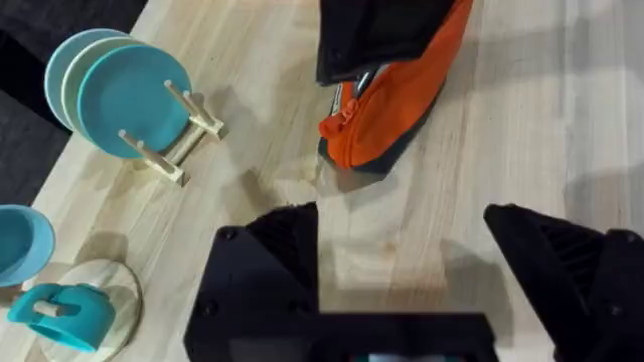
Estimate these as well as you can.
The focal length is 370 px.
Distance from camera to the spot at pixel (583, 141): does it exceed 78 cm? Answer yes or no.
no

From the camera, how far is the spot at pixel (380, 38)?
Somewhere near 12.6 cm.

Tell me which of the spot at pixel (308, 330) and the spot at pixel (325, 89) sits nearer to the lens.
The spot at pixel (308, 330) is closer to the camera.

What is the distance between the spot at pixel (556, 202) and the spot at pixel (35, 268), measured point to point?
Estimated: 43.2 cm.

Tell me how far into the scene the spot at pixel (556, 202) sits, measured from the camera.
The camera is 33.5 cm from the spot at pixel (556, 202).

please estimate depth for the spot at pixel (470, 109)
Close to 38.5 cm.

